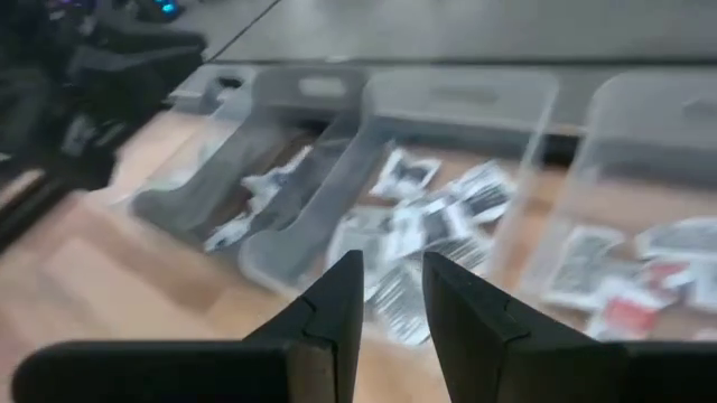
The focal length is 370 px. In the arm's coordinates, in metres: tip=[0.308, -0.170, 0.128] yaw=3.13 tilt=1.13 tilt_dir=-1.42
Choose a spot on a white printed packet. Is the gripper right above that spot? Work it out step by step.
White printed packet: pixel (409, 171)
Going straight down, the gripper lands at: (454, 393)
Error right in the image: about -0.007 m
Error up in the image: about 0.171 m
Image right, in the arm's axes = (cos(yaw), sin(yaw)) = (cos(3.13), sin(3.13)) = (-1.000, 0.012)
Image up, in the arm's axes = (-sin(yaw), cos(yaw)) = (-0.012, -1.000)
Move = error right * image right + error up * image up = -0.007 * (-1.000, 0.012) + 0.171 * (-0.012, -1.000) = (0.005, -0.171) m
New position = tip + move = (0.308, -0.170) + (0.005, -0.171) = (0.313, -0.341) m
Length of the move = sqrt(0.005^2 + (-0.171)^2) = 0.171 m
Lined up (within 0.02 m)? 0.171 >= 0.02, so no
